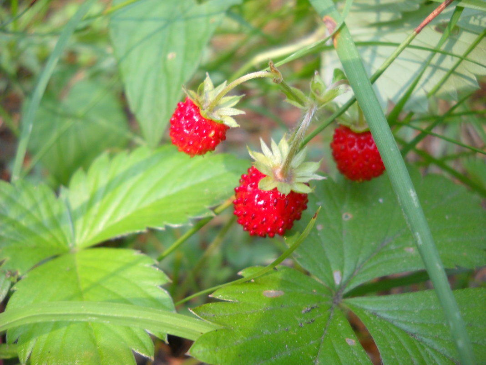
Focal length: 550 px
width of the wild strawberry @ 273,191 ... 11 millimetres.
the strawberry calyx @ 280,174 long side ... 12 millimetres.
depth at the wild strawberry @ 273,191 ... 83 millimetres.
the green leaf @ 147,192 vs the plant stalk @ 297,140 nearer ... The plant stalk.
